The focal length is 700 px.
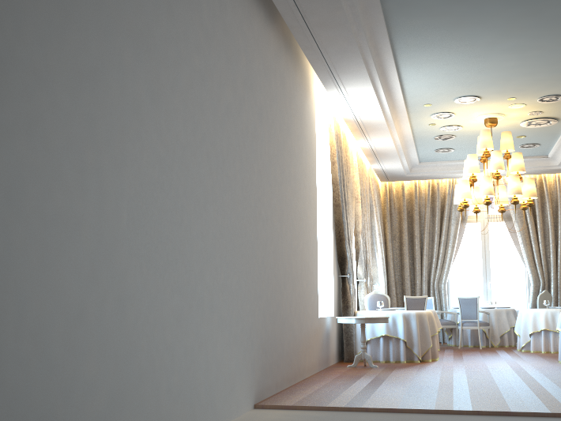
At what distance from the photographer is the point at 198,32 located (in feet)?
18.5

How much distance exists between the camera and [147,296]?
4.49m

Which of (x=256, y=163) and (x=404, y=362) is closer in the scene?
(x=256, y=163)

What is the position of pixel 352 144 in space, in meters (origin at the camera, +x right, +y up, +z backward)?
(1.42, 1.32, -13.95)

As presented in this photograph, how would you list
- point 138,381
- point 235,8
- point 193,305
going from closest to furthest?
point 138,381
point 193,305
point 235,8

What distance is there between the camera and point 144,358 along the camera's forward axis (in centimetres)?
440

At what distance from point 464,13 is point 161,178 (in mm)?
4999

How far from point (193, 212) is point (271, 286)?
7.92ft

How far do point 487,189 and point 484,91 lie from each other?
1.73 meters

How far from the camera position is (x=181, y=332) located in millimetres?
5023

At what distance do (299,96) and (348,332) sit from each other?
432 cm

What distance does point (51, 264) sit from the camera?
343 cm

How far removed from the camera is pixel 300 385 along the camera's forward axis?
8.29 m

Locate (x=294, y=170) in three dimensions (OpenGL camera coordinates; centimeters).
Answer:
(18, 51, -894)

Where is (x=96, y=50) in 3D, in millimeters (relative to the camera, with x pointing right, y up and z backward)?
(-1039, 903, -3971)

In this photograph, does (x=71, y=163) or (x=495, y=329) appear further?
(x=495, y=329)

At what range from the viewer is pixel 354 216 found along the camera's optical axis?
13.1m

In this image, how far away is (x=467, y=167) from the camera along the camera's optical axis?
1243cm

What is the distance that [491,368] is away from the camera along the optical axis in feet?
33.8

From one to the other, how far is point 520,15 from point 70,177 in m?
6.44

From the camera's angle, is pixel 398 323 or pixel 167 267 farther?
pixel 398 323

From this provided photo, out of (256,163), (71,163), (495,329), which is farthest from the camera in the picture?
(495,329)

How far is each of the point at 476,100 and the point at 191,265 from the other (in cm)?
783
